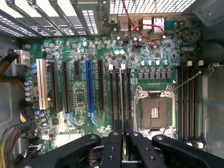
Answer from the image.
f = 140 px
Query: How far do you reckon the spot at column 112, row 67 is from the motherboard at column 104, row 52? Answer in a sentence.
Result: The spot at column 112, row 67 and the motherboard at column 104, row 52 sit about 3.5 cm from each other.
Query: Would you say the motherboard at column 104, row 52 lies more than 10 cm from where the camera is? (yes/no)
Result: Yes.
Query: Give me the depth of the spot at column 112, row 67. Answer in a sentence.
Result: The camera sees the spot at column 112, row 67 at a depth of 23.2 cm.
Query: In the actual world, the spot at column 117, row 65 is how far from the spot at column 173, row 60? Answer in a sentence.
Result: The distance from the spot at column 117, row 65 to the spot at column 173, row 60 is 10.5 cm.
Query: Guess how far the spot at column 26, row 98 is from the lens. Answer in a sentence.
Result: Looking through the camera, the spot at column 26, row 98 is about 23.8 cm away.
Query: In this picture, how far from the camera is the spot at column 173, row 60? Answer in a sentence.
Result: From the lens, the spot at column 173, row 60 is about 25.0 cm away.
